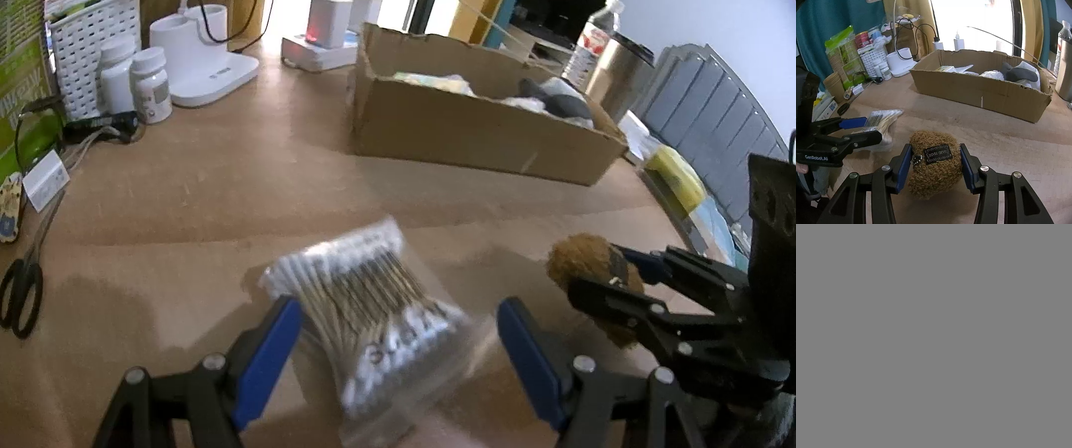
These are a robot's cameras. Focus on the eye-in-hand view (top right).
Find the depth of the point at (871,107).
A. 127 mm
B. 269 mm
B
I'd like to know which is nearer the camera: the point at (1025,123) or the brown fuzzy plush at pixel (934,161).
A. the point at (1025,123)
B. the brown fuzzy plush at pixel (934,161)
B
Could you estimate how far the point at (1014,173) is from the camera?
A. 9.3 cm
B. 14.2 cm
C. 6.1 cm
C
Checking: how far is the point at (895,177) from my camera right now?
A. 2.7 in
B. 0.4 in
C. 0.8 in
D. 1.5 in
A
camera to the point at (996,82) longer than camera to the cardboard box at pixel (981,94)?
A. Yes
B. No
B
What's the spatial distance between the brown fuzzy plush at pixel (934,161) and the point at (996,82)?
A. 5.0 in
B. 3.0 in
A
